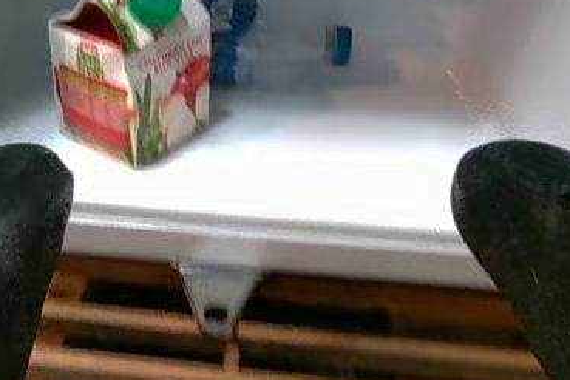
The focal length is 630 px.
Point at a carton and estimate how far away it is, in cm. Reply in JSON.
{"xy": [130, 79], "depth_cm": 33.5}
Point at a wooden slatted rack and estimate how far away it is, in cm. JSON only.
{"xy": [436, 365], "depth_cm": 29.5}
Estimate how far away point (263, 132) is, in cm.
40.0
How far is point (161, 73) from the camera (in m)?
0.348
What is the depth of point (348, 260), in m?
0.322
